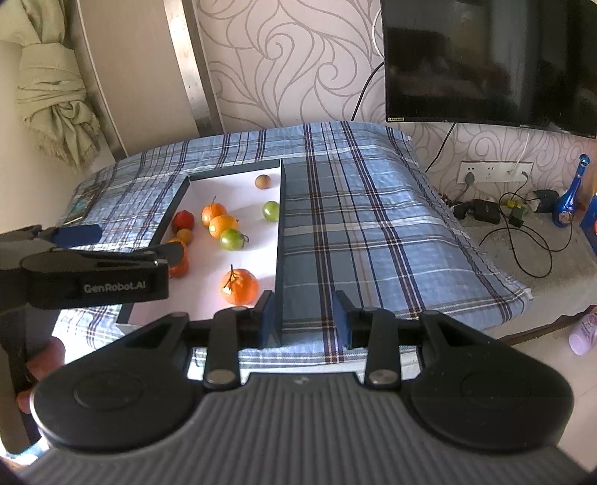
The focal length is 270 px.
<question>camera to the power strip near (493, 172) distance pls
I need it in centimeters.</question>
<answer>80.8 centimetres</answer>
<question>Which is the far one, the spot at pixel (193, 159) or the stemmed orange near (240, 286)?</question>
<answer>the spot at pixel (193, 159)</answer>
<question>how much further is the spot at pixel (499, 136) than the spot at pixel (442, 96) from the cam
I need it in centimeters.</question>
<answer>12.9 centimetres</answer>
